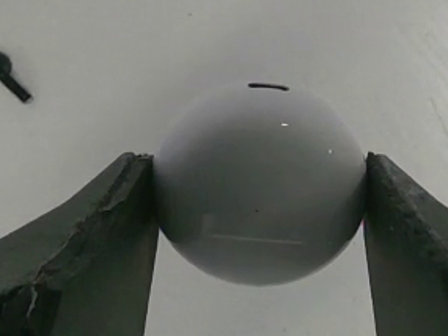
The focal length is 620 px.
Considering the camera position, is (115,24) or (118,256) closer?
(118,256)

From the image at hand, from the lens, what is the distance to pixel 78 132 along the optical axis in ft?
1.05

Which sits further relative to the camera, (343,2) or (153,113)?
(153,113)

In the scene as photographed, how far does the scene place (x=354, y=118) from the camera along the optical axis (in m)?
0.28

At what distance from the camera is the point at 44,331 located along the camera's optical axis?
0.265ft

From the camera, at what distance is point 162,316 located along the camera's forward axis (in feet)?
1.06

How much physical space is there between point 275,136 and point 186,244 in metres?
0.03

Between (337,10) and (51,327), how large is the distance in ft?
0.75

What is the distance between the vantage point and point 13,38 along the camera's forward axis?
0.32m

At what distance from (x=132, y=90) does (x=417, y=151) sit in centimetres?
14.1

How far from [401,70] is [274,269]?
16.8cm

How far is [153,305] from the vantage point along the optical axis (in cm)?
32.4

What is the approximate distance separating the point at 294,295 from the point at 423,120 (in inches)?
4.12

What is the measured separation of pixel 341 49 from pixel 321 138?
0.16 metres

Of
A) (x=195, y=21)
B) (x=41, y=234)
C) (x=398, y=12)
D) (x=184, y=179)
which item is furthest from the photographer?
(x=195, y=21)

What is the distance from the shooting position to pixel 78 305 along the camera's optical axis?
94mm

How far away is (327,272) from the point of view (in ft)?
0.98

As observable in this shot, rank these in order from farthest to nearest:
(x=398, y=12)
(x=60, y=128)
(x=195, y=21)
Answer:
(x=60, y=128)
(x=195, y=21)
(x=398, y=12)

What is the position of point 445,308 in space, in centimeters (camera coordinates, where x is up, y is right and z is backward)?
(-1.9, 3.0, -8.5)

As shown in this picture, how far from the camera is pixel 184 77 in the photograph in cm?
30.1

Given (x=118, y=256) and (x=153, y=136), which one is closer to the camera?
(x=118, y=256)

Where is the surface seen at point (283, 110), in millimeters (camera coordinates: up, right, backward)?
(12, 12, -128)

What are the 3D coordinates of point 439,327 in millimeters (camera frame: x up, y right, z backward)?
(-22, 30, -88)
